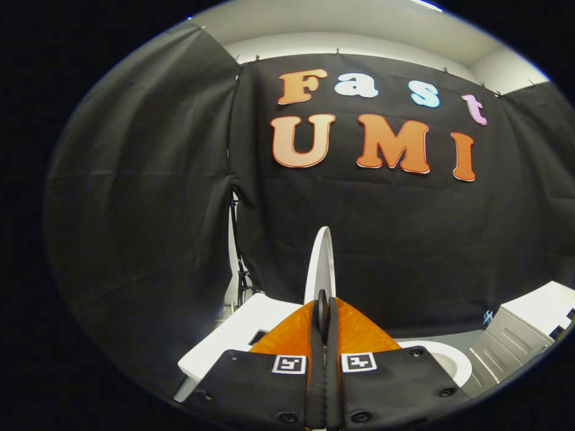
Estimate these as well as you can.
Prompt: If I'm looking through this camera, how far away is the surface at (262, 142)? Use a full sentence.
Response: The distance from the camera to the surface at (262, 142) is 112.9 cm.

Prompt: What's the depth of the cloth at (275, 255) in this frame? Use a full sentence.
Response: The cloth at (275, 255) appears at a camera distance of 119.7 cm.

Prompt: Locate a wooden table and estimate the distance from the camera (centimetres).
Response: I'd need a view that shows the wooden table, and this one doesn't.

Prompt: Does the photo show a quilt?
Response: no

